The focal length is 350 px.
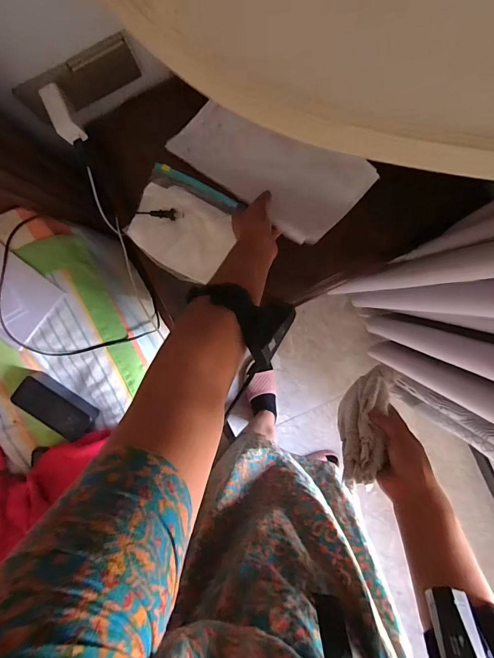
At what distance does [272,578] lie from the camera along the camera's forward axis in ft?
1.271

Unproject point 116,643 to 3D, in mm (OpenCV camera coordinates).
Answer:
(-55, 132, 155)

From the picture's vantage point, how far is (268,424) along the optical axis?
1043mm

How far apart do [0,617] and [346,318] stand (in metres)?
1.172

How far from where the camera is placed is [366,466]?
477 mm

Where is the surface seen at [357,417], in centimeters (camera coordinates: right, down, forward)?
(16.2, 12.7, 53.1)

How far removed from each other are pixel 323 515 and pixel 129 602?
0.430 metres

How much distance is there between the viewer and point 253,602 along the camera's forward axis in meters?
0.340

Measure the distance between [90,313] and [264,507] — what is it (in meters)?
0.439

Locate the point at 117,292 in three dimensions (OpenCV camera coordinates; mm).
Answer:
(-275, -80, 745)

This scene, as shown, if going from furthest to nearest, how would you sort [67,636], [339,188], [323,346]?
1. [323,346]
2. [339,188]
3. [67,636]

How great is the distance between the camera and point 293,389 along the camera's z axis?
49.10 inches

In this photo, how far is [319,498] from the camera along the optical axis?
0.610m

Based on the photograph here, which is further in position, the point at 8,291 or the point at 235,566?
the point at 8,291

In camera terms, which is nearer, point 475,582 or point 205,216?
point 475,582

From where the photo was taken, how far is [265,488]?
0.632m

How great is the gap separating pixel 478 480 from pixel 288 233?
1.248m

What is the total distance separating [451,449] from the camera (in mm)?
1331

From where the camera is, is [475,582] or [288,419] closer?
[475,582]

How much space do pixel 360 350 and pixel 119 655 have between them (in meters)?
1.145

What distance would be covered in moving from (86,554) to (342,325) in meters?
1.132

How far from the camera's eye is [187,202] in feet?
1.977

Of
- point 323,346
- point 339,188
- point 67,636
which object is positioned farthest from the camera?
point 323,346
